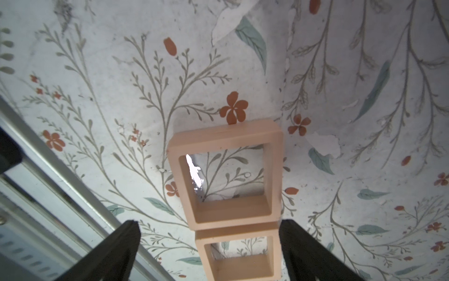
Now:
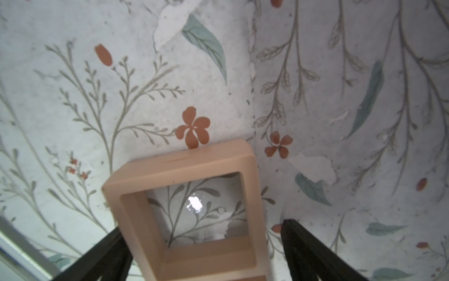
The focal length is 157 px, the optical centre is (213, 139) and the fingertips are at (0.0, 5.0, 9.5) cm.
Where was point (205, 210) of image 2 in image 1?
[235, 174]
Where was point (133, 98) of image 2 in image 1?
[189, 83]
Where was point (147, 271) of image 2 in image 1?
[190, 215]
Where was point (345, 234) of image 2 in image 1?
[341, 197]
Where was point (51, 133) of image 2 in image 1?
[120, 108]
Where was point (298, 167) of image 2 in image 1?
[312, 143]
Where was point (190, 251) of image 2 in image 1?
[220, 204]
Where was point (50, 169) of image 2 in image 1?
[116, 137]
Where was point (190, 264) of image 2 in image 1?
[222, 213]
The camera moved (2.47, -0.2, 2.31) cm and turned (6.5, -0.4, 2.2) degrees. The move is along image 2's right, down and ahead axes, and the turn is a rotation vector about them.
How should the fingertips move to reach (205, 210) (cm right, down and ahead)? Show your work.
Match in image 1: (235, 174)
Lens distortion: small
Corrected for the turn = (235, 174) rotated by (-6.5, 0.4, -2.2) degrees = (239, 192)
Shift in x = 239 - 205 = 34 px
Pixels from centre = 239 - 213 = 26 px
Depth = (focal length × move right - pixels from centre × move ahead) / shift = (157 × 2.47 - 26 × 2.31) / 34 = (387.79 - 60.06) / 34 = 327.73 / 34 = 9.6 cm
Right of the camera ≈ -0.5 cm
Down from the camera ≈ 4.1 cm
Offset = (right, down, depth) - fingertips = (-0.5, 4.1, 9.6) - (0.0, 5.0, 9.5) = (-0.5, -0.9, 0.1) cm
Between the fingers? maybe
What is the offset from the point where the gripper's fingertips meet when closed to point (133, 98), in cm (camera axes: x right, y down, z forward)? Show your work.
Match in image 1: (189, 83)
Lens distortion: small
Corrected for the turn = (189, 83) rotated by (-6.5, 0.4, -2.2) degrees = (189, 103)
Shift in x = 189 - 133 = 56 px
Pixels from centre = 189 - 213 = -24 px
Depth = (focal length × move right - pixels from centre × move ahead) / shift = (157 × 2.47 - (-24) × 2.31) / 56 = (387.79 - (-55.44)) / 56 = 443.23 / 56 = 7.9 cm
Right of the camera ≈ -4.0 cm
Down from the camera ≈ -1.9 cm
Offset = (right, down, depth) - fingertips = (-4.0, -1.9, 7.9) - (0.0, 5.0, 9.5) = (-4.0, -6.9, -1.6) cm
Between the fingers? no
